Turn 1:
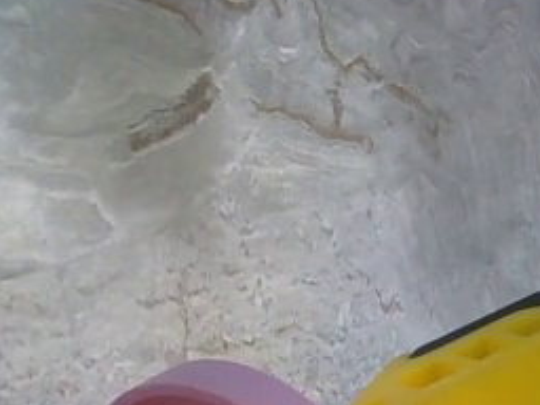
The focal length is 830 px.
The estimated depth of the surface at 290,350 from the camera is 7 in.
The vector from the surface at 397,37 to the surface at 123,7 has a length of 4 in.
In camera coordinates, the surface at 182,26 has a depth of 5 in.
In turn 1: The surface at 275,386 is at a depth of 4 in.
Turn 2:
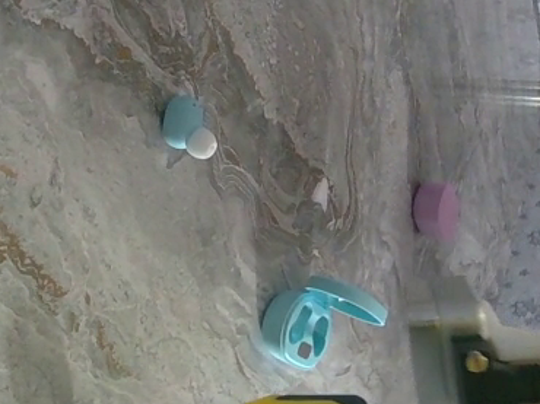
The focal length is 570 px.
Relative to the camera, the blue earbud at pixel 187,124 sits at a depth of 9 in.
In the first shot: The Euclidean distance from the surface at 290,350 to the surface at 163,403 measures 3 in.
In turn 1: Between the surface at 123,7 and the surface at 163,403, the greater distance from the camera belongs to the surface at 123,7.
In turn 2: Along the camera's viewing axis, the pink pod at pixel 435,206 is 18 in out.
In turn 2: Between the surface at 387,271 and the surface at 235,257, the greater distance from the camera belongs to the surface at 387,271.
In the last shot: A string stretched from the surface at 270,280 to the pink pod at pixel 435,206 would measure 8 in.
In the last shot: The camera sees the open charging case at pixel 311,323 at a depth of 13 in.
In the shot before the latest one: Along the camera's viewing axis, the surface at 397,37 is 8 in out.
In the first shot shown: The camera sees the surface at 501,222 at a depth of 11 in.
